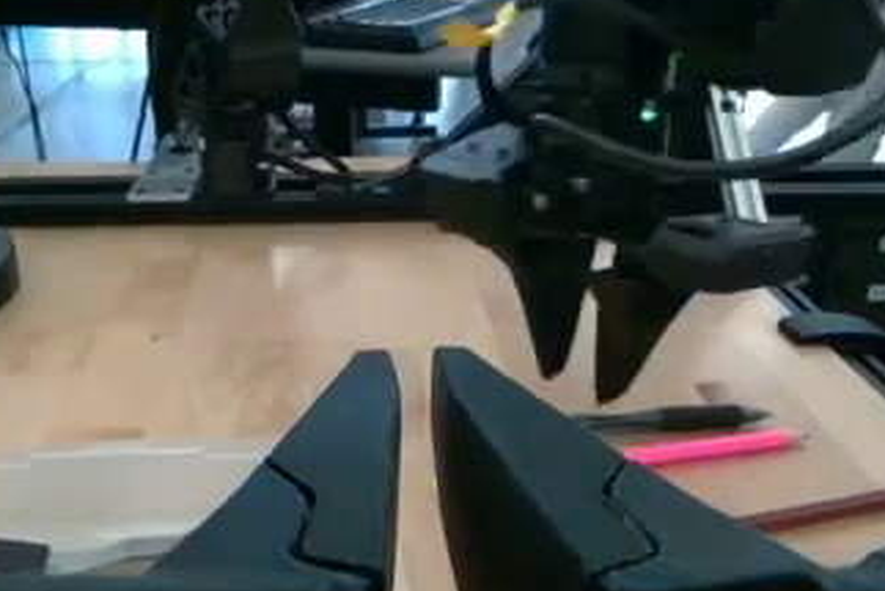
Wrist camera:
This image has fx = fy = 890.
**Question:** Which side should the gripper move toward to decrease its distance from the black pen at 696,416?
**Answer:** Right.

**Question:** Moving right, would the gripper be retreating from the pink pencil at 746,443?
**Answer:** No.

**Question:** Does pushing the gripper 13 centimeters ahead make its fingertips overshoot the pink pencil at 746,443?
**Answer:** No.

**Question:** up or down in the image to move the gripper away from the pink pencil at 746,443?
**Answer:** Up.

